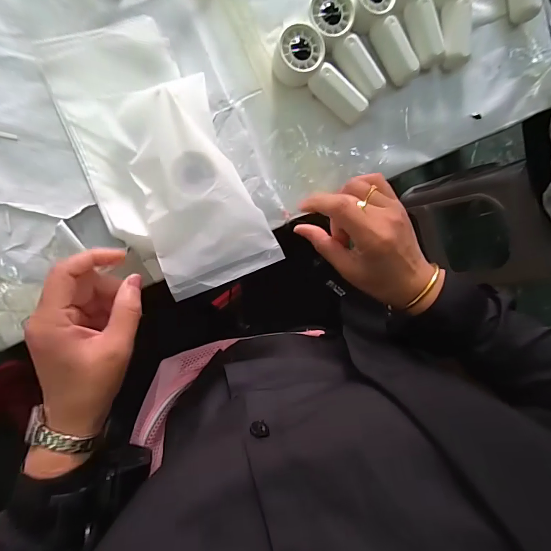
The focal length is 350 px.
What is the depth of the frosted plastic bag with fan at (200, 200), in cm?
33.8
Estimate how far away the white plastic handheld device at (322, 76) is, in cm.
36.1
